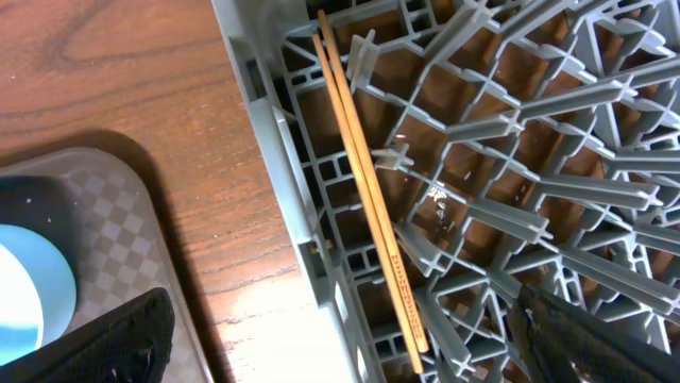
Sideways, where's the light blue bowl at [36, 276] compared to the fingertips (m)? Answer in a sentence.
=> The lateral move that lines the hand up with the light blue bowl is 0.193m to the left.
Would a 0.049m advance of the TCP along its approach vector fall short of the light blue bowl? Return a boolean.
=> true
